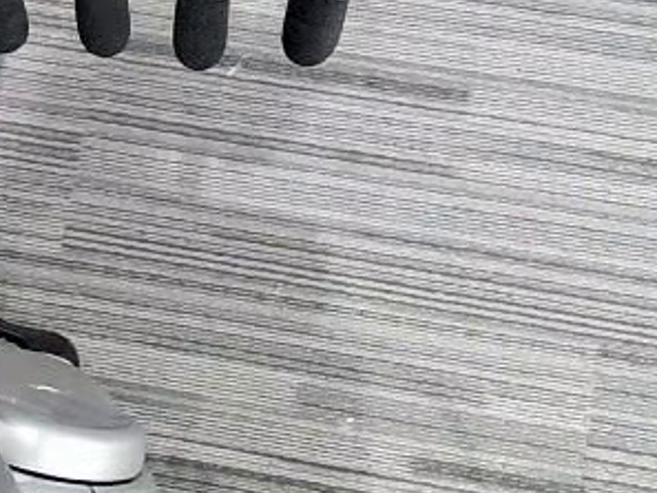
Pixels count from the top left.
Prompt: How far does the camera sit from the point at x=532, y=443? Use cm.
Response: 63.5cm

Prompt: does the camera sit more than 30cm from the point at x=509, y=407
Reply YES or NO.
Response: YES

Prompt: Depth to the point at x=551, y=122, please. Use cm.
Response: 66.1cm

Prompt: Judging from the image, how far is the point at x=551, y=122 from the point at x=133, y=284? Use cm.
Response: 38.4cm

Prompt: how far away is the point at x=133, y=284 from the camera in this shot
Use cm.
Response: 57.3cm

Prompt: Estimate the camera's range to the point at x=514, y=264. Use cm.
Response: 64.4cm

Prompt: How far from the camera would you say the point at x=180, y=423 is? Use cm.
Response: 57.7cm

Prompt: Can you tell how far the point at x=69, y=200 is from the camera? Use cm.
Response: 56.5cm

